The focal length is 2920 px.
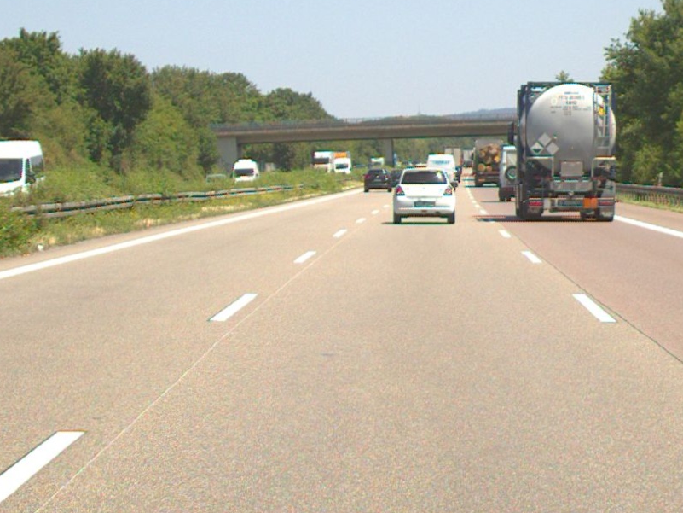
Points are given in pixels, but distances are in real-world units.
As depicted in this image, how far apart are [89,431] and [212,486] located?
288 centimetres

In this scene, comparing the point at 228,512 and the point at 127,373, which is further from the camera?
the point at 127,373

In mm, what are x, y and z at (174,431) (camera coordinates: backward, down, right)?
(-16626, 982, -947)

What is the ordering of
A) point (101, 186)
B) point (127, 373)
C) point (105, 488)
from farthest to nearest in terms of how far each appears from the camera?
point (101, 186), point (127, 373), point (105, 488)

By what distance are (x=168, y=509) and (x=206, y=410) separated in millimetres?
5183

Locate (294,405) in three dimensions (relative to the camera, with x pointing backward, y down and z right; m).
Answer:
(-18.29, 0.92, -0.29)

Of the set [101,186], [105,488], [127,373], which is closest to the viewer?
[105,488]

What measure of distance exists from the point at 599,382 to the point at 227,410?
325 cm

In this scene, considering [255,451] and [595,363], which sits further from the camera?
[595,363]

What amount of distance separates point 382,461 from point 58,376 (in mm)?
6123

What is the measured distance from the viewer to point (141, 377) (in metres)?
20.7

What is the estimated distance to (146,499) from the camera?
13316mm

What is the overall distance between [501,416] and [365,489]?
3991 mm

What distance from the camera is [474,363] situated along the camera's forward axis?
22146mm

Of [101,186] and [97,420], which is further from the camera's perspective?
[101,186]

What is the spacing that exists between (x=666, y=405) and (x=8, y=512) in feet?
21.7

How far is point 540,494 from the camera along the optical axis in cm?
1347

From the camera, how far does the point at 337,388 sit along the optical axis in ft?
65.1

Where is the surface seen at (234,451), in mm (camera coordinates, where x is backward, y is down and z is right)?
(-15472, 1020, -566)

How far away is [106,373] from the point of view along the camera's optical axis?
20796 millimetres

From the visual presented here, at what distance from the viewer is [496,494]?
13.5m

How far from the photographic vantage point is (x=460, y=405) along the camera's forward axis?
1845 cm

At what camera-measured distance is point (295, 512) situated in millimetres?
12845
